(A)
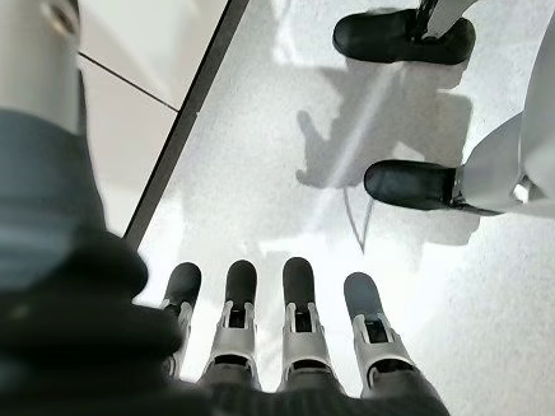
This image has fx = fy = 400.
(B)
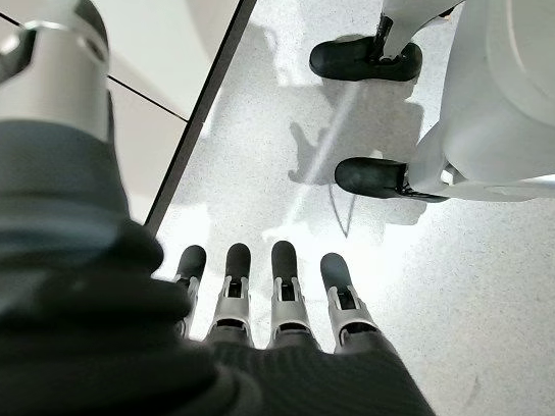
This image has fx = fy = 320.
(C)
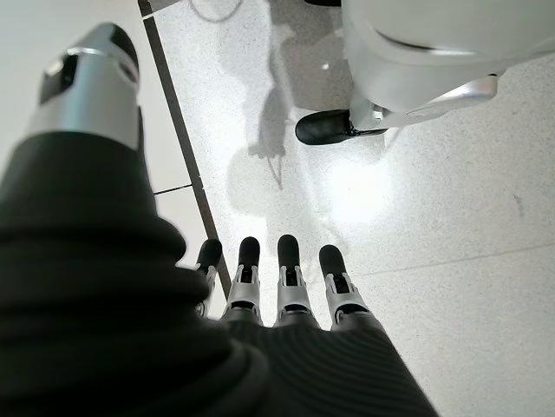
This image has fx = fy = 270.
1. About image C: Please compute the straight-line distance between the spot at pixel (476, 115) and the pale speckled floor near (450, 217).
approx. 0.204 m
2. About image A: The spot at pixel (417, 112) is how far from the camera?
approx. 0.591 m
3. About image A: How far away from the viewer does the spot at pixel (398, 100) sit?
approx. 0.593 m
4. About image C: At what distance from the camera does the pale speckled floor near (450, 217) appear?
approx. 0.542 m
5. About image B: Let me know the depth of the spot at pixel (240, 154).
approx. 0.601 m
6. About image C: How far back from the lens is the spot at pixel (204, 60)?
approx. 0.599 m
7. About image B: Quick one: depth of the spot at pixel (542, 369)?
approx. 0.575 m
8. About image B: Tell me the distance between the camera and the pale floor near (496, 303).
approx. 0.580 m
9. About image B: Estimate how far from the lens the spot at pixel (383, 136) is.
approx. 0.595 m
